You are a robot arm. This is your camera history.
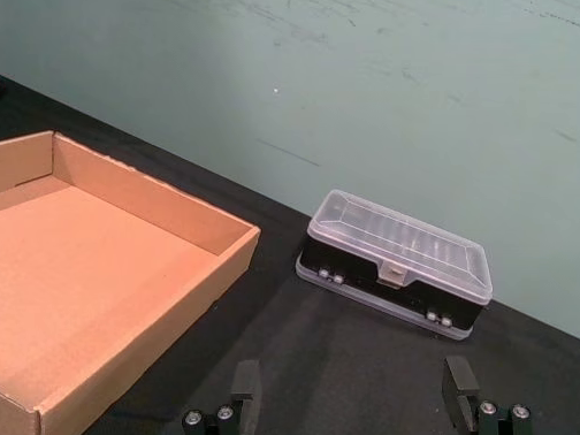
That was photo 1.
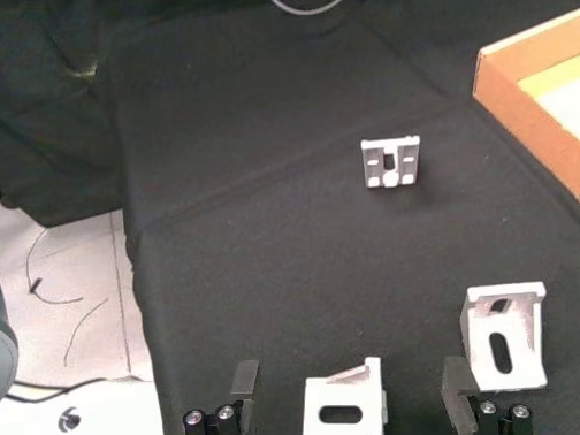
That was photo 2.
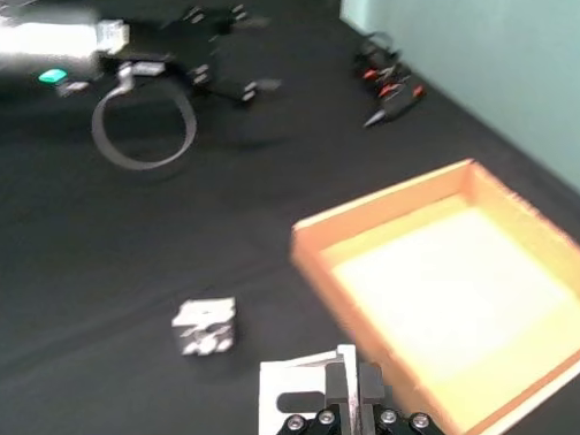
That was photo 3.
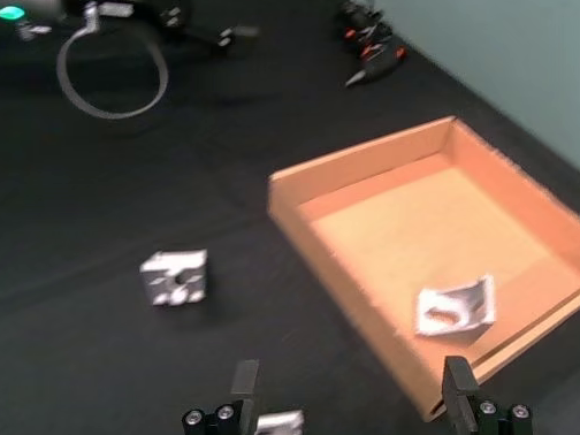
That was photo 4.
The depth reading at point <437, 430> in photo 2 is 217 millimeters.
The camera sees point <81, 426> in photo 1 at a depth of 212 millimeters.
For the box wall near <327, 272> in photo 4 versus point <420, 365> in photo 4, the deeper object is the box wall near <327, 272> in photo 4.
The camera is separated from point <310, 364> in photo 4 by 290 millimeters.
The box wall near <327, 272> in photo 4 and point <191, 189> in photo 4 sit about 141 millimeters from each other.
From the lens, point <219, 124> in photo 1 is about 792 millimeters away.
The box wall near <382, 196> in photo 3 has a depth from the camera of 393 millimeters.
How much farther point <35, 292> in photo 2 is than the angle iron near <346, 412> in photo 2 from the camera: 944 millimeters.
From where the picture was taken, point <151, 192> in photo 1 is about 372 millimeters away.
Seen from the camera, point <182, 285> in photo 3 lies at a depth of 361 millimeters.
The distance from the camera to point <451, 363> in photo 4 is 151 millimeters.
